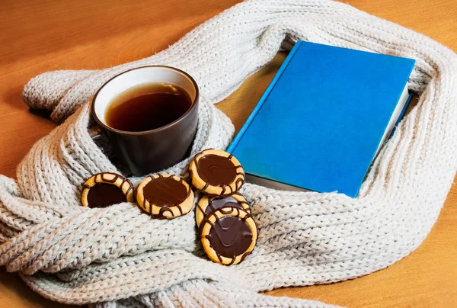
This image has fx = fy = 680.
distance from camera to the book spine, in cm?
About 69.2cm
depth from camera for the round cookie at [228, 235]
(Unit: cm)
About 56.9cm
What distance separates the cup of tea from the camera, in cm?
About 60.3cm
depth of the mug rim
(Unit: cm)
About 55.8cm
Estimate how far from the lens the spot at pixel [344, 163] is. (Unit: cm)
About 61.3cm
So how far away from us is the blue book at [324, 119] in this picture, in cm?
About 65.7cm
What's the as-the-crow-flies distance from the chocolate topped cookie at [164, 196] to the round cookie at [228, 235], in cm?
About 6.2cm
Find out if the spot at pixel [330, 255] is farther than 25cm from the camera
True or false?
True
